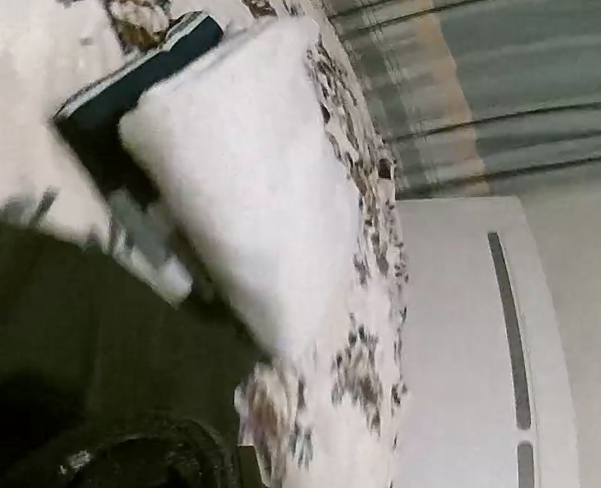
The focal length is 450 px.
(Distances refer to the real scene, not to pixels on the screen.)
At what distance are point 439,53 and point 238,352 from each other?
3.172 feet

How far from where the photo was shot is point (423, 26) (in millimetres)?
979

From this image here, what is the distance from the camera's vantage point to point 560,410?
0.774 m

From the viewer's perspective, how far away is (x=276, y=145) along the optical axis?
30.4cm

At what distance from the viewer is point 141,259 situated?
291 mm

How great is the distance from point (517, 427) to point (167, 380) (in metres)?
0.776

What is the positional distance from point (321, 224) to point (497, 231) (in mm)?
999

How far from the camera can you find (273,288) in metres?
0.321

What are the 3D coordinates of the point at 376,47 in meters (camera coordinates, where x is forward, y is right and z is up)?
(1.032, 0.204, 0.484)

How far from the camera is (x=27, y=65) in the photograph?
0.235m

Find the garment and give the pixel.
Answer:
(91,351)

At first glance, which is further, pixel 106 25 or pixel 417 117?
pixel 417 117

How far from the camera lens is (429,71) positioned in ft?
3.472

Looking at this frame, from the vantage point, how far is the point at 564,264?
1049mm

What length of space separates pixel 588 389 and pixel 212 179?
2.981 feet

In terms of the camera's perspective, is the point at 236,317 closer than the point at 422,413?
Yes

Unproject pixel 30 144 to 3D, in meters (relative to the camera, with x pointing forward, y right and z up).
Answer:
(0.229, -0.153, 0.066)

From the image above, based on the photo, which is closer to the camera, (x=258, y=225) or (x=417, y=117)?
(x=258, y=225)
